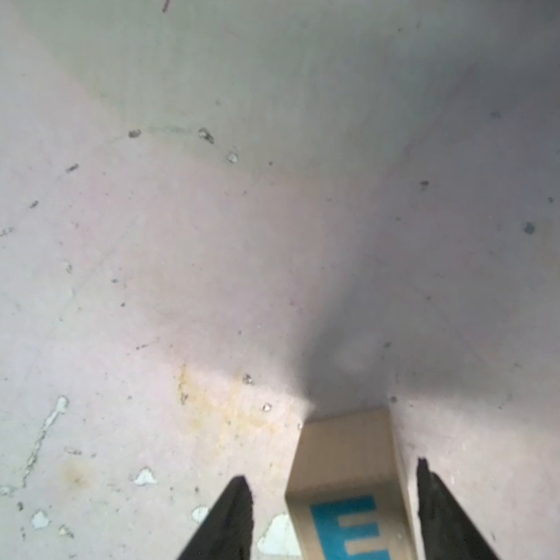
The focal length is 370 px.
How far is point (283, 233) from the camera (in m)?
0.108
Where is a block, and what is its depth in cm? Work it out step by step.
Location: (347, 496)
Edge pixels: (288, 509), (406, 491)
Size in pixels = √((406 - 288)² + (509 - 491)²) = 119 px
True size ≈ 2.9 cm
Distance = focal length · true size / size in pixels = 370 · 2.9 / 119 = 9.0 cm
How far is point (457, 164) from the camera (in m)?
0.100
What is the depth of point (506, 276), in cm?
10.5
